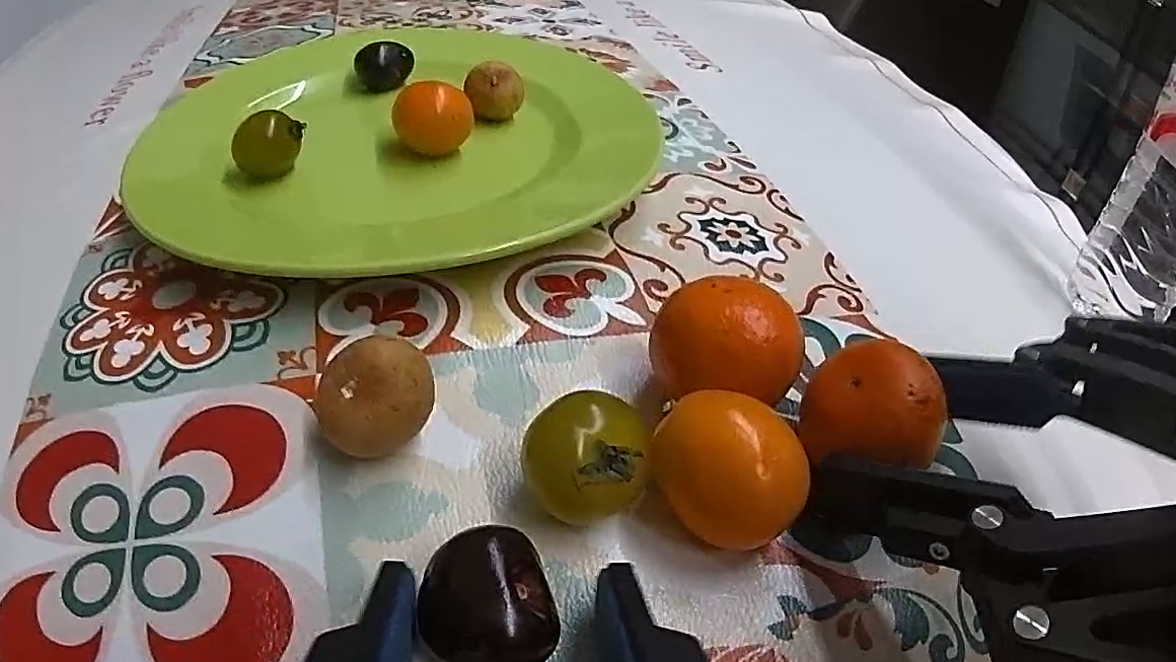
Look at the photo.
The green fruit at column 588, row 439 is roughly 1 inch across.
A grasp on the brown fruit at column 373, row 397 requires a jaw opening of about 1 inch.
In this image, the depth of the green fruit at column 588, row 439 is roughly 5 inches.
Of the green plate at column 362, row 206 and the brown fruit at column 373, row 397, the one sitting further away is the green plate.
